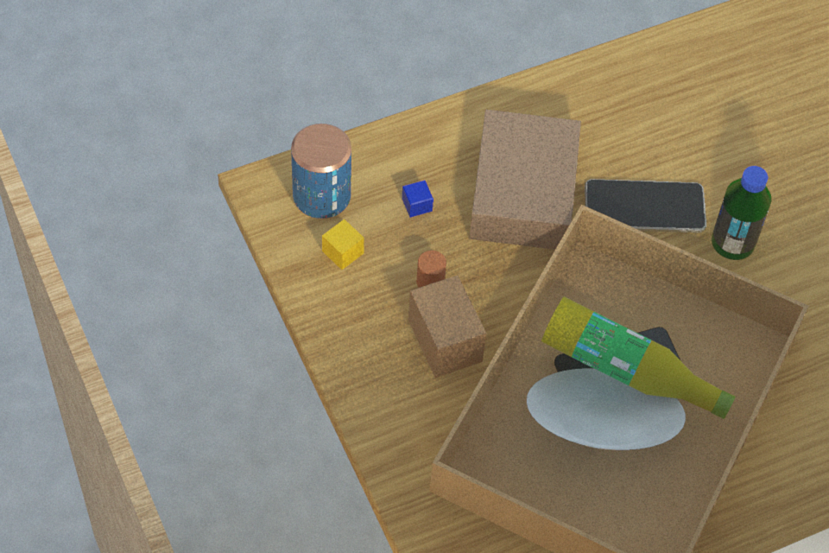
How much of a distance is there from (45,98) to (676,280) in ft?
5.526

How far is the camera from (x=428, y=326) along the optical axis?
2161 millimetres

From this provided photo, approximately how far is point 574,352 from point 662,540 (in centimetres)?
23.9

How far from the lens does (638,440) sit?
2100mm

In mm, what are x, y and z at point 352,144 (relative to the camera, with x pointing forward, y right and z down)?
(2381, -80, -171)

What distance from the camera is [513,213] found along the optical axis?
7.423 ft

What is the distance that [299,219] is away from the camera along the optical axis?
7.604ft

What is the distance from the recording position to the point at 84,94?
3558 millimetres

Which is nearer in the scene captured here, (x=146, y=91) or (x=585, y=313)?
(x=585, y=313)

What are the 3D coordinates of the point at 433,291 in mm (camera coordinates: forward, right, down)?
(2186, 23, 18)

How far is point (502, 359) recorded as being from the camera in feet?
7.119

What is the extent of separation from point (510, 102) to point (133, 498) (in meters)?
0.831

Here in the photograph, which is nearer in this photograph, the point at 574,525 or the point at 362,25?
the point at 574,525

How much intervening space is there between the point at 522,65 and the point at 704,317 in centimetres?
146.1

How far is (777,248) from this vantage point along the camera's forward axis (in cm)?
232.1

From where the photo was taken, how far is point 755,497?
2136mm

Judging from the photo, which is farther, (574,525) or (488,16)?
(488,16)
